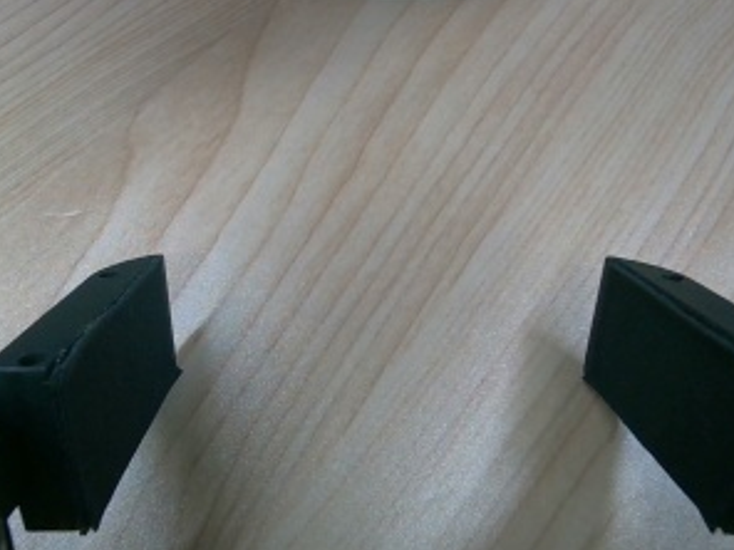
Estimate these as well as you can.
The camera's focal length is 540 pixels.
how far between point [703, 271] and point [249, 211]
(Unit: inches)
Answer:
The distance is about 3.8 inches.
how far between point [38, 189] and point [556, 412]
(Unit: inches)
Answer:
The distance is about 4.6 inches.
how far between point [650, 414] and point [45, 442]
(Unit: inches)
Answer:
The distance is about 3.2 inches.
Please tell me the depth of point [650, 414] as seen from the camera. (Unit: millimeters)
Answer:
Maybe 79 millimeters.
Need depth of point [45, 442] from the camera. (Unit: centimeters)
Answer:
Looks like 6.1 centimeters.
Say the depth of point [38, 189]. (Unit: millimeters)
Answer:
That's 116 millimeters.
